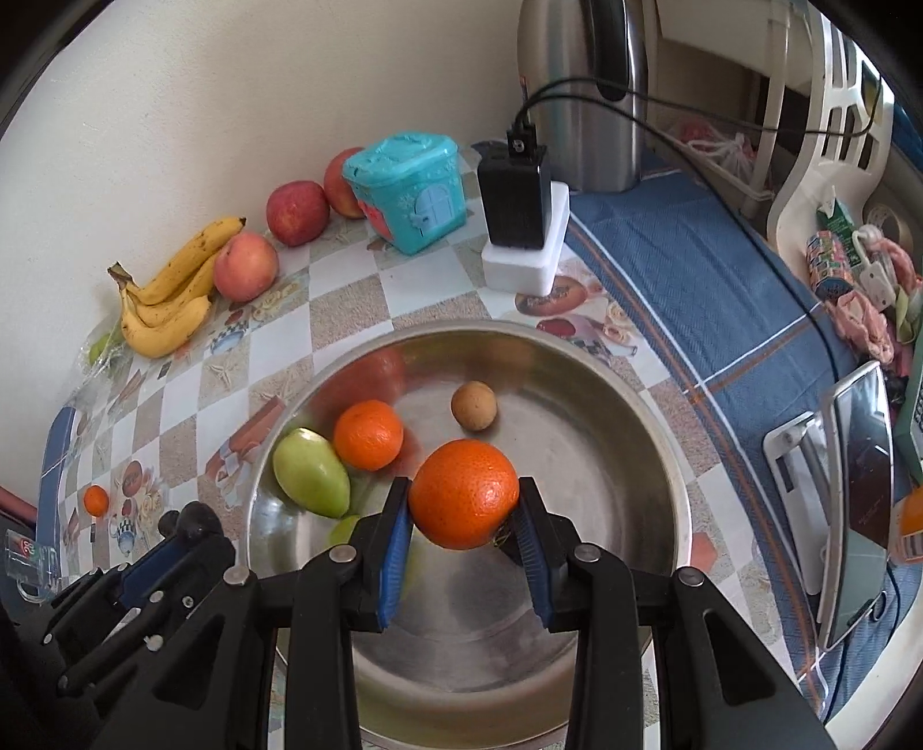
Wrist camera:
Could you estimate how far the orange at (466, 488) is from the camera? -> About 10.0 cm
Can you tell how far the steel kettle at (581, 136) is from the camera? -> About 25.5 cm
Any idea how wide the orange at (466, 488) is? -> About 3.0 cm
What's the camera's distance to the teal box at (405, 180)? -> About 22.2 cm
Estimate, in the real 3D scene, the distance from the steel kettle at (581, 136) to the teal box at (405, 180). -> About 18.3 cm
